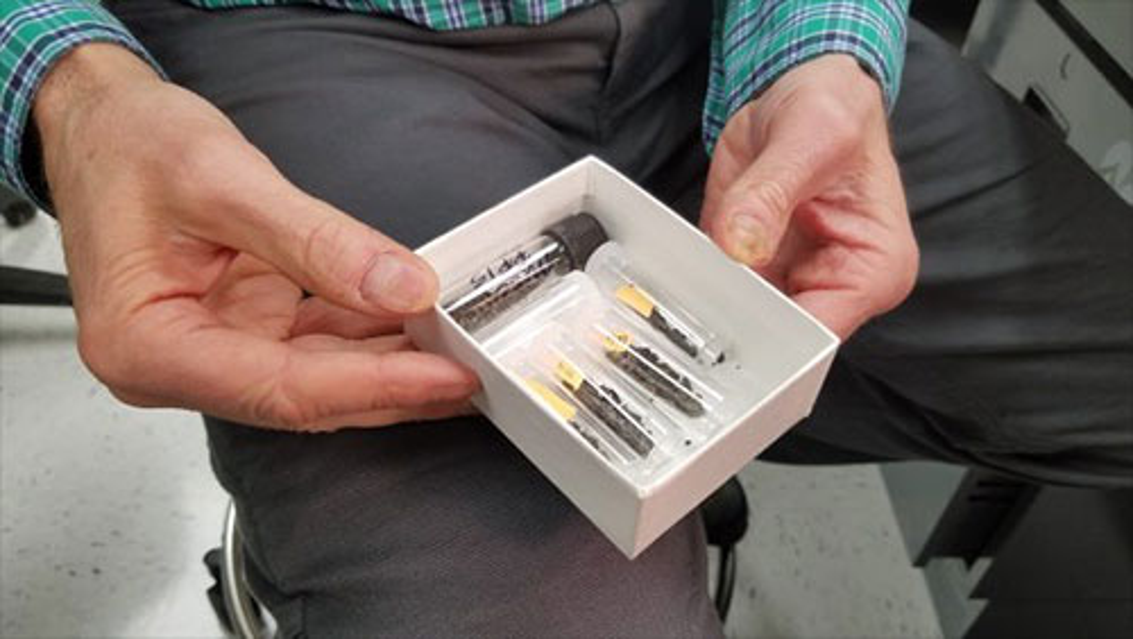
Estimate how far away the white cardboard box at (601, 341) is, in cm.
44.2
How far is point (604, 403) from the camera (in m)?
0.480
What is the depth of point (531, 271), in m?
0.496
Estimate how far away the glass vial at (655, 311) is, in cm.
50.6
